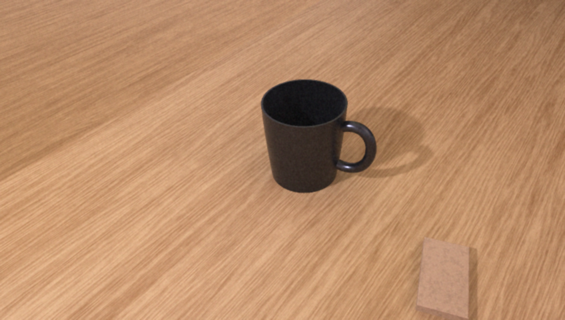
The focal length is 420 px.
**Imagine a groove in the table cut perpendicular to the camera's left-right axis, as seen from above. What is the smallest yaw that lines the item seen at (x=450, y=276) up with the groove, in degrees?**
about 21°

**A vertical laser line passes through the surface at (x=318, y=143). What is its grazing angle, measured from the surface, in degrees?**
about 3°

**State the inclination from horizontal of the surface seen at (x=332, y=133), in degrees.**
about 87°

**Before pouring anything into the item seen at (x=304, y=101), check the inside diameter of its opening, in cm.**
about 7.3 centimetres

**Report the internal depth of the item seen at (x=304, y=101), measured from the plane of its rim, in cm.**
about 7.8 centimetres

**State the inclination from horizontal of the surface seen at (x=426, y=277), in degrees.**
about 0°

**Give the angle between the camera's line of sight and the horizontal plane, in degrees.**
about 41°

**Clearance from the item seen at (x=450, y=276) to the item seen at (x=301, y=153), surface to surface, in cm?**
about 7.7 centimetres

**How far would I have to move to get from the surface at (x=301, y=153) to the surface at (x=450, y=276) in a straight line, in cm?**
about 15.1 centimetres

